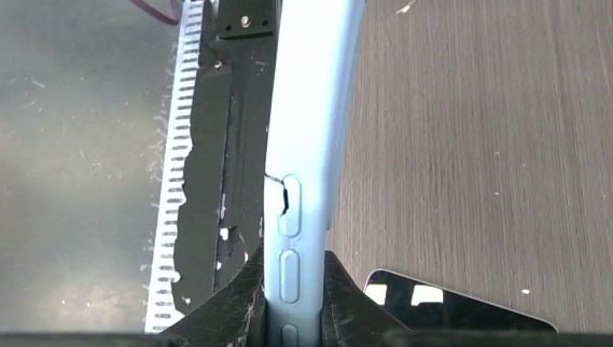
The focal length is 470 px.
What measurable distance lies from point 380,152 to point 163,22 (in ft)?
0.941

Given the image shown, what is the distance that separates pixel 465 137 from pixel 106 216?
0.356m

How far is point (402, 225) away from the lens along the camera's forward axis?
39.3cm

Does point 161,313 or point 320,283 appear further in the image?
point 161,313

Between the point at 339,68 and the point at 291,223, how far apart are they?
0.030 m

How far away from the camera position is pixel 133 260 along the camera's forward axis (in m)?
0.448

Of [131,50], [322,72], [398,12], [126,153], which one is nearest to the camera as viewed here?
[322,72]

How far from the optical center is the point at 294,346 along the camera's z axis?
3.71 inches

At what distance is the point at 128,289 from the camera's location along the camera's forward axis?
439 mm

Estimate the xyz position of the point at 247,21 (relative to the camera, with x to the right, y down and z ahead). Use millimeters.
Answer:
(-61, -156, 490)

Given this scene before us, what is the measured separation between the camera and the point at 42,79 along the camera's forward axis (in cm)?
55.3

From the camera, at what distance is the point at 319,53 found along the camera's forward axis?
0.269 ft

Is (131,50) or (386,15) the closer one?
(386,15)

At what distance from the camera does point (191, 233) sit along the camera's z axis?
440 millimetres

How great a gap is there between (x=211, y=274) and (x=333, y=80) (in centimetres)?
36.7

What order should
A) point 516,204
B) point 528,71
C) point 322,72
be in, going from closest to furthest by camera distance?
point 322,72
point 516,204
point 528,71

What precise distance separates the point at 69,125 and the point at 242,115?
0.684 ft

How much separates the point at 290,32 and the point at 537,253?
0.343 meters

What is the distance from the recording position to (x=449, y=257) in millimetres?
374

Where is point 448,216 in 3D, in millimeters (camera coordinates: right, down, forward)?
(118, 36, 385)

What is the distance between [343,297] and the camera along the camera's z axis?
9.8 cm

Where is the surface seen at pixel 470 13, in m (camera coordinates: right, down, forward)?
(0.150, -0.146, 0.437)

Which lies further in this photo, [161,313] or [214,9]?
[214,9]
